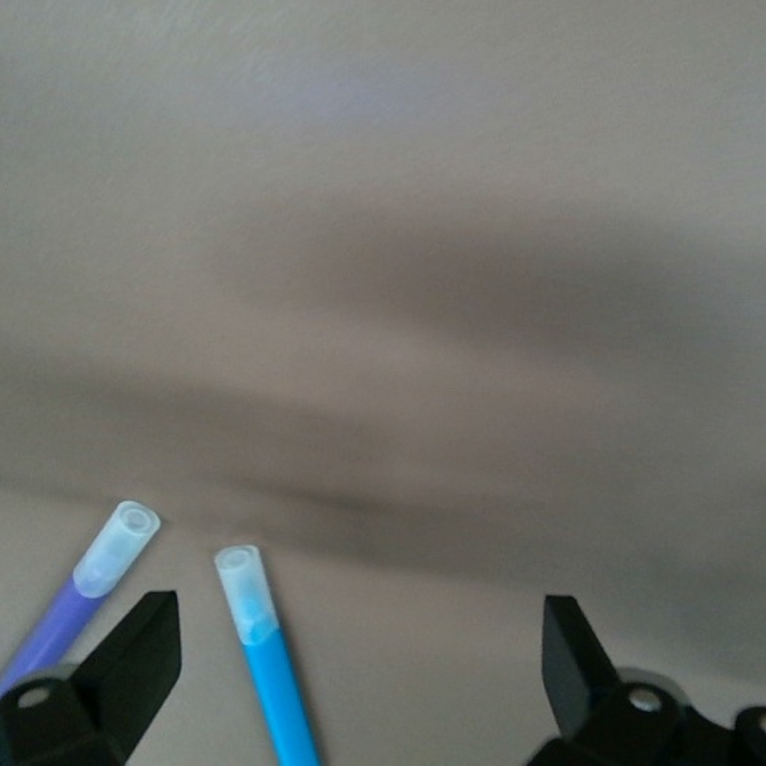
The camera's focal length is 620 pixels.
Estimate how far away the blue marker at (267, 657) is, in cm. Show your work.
Physical size ≈ 1.6 cm
Edges: (248, 664), (287, 652)
Apparent size = √((287 - 248)² + (664 - 652)²) = 41 px
Depth = focal length × physical size / apparent size = 620 × 1.6 / 41 = 24.2 cm
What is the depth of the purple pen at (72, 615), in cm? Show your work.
Physical size ≈ 1.5 cm
Edges: (52, 601), (86, 625)
Apparent size = √((86 - 52)² + (625 - 601)²) = 42 px
Depth = focal length × physical size / apparent size = 620 × 1.5 / 42 = 22.1 cm
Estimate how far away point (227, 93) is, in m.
0.17
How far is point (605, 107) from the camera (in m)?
0.17
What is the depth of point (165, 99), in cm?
16.7
